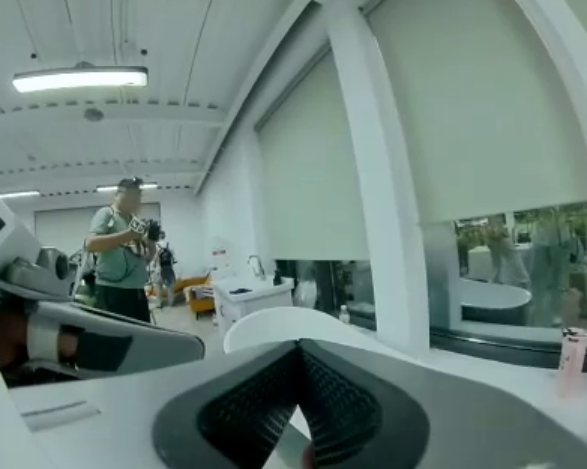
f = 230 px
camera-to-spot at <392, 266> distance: 1.05 meters
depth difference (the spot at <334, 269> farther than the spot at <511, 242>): 1.17 meters
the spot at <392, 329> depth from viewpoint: 1.06 meters
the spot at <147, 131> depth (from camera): 2.91 meters
